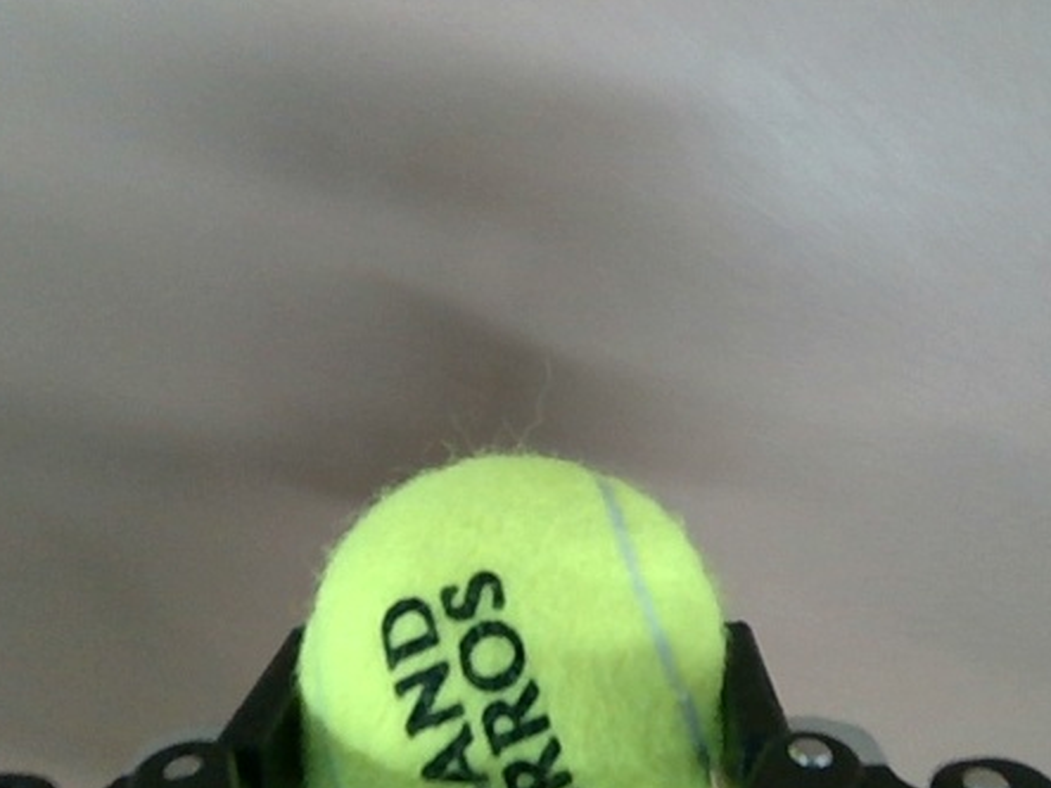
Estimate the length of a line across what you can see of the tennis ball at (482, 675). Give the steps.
True size ≈ 6.1 cm
Endpoints: (300, 675), (722, 675)
Size in pixels = 722 - 300 = 422 px
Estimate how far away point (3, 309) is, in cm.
28.8
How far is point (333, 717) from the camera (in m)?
0.125
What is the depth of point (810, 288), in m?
0.274
